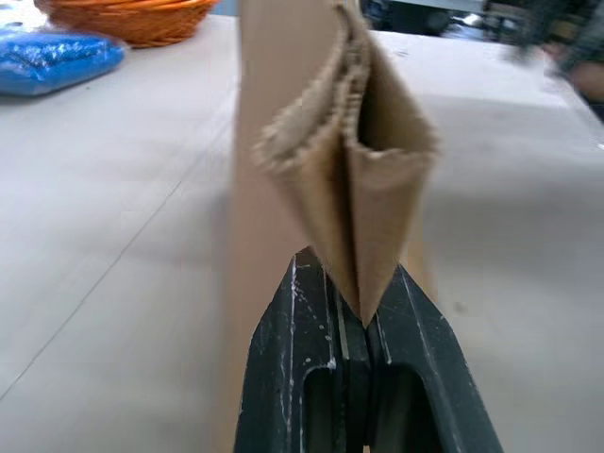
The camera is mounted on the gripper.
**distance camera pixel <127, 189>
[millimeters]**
272 mm

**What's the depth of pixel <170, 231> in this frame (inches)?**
9.4 in

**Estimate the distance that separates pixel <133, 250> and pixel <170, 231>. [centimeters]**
2.5 cm

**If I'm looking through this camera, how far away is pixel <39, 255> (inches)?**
8.6 in

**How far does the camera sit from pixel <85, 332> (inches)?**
7.1 in

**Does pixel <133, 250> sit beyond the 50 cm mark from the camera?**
no

